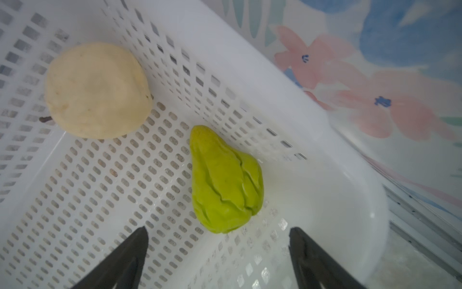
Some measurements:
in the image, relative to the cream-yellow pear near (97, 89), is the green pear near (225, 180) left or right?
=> right
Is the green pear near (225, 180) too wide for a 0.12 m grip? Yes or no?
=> No.
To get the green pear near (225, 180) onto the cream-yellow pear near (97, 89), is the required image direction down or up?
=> up
